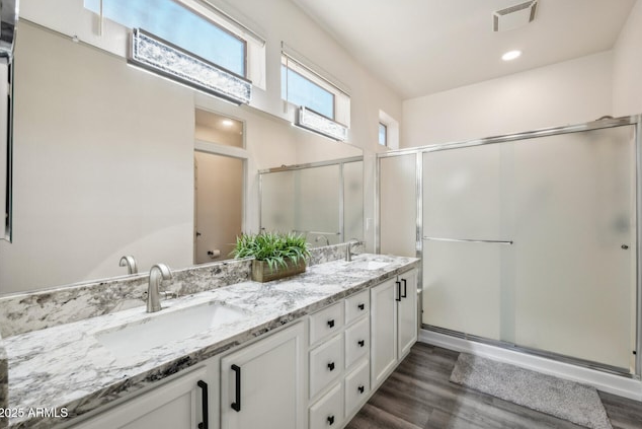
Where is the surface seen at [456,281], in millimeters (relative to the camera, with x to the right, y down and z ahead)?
(1299, 642, 2662)

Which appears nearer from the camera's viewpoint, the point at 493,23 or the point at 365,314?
the point at 365,314

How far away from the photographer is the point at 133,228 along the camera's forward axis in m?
1.20

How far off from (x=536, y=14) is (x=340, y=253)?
2.36 meters

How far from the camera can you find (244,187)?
1.68 metres

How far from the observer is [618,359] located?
6.54 feet

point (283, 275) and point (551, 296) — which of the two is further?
point (551, 296)

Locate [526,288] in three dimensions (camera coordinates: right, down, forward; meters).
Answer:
(1.73, 0.62, 2.34)

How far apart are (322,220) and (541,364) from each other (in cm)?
211

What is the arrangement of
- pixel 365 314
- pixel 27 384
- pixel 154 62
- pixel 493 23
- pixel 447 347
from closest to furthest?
pixel 27 384, pixel 154 62, pixel 365 314, pixel 493 23, pixel 447 347

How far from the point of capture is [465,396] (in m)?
1.93

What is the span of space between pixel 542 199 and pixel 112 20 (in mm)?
2989

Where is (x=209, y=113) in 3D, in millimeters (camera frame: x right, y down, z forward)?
(-612, -554, 1517)

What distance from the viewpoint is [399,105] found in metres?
3.55

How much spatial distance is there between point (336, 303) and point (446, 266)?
5.53 feet

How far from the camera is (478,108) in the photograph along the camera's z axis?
3.15 m

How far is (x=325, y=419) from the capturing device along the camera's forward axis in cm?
139

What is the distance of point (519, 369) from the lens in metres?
2.25

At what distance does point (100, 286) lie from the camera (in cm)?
110

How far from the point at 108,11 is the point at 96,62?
9.0 inches

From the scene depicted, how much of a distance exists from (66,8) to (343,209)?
2109 millimetres

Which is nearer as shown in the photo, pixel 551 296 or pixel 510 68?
pixel 551 296

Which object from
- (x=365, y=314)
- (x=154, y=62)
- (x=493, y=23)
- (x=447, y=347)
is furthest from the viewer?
(x=447, y=347)
